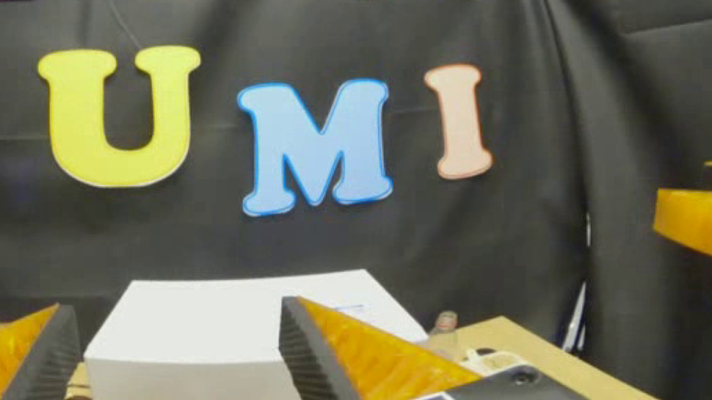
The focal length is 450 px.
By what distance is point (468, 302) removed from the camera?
48.04 inches

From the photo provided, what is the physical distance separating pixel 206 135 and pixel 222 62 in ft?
0.651

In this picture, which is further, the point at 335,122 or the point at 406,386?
the point at 335,122

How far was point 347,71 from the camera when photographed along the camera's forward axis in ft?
3.412

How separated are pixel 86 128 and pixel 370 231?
0.719 meters

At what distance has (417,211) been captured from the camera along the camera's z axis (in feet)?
3.768

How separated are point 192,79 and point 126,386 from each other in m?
0.727

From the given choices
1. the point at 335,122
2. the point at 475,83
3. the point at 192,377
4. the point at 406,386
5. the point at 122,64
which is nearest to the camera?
the point at 406,386

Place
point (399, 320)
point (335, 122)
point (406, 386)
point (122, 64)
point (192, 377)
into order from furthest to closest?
1. point (335, 122)
2. point (122, 64)
3. point (399, 320)
4. point (192, 377)
5. point (406, 386)

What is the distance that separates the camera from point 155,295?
69.6 centimetres

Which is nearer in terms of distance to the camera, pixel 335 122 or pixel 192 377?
pixel 192 377

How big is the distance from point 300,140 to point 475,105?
53.2 cm

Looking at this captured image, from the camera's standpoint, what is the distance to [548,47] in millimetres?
1271

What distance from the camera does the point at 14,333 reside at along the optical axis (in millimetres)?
101

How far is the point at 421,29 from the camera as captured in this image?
1137mm

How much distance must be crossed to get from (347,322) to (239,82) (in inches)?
35.32

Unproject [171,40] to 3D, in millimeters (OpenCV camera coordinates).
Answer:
(-400, -405, 860)

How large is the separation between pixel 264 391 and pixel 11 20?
1002 millimetres

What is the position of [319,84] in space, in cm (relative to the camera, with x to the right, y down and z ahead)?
(-8.0, -30.5, 101.0)

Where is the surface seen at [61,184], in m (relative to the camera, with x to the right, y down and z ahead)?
(-0.596, -0.016, 0.761)

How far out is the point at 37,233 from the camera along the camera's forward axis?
745mm

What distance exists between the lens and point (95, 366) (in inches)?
18.38

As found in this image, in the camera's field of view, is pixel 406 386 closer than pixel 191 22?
Yes
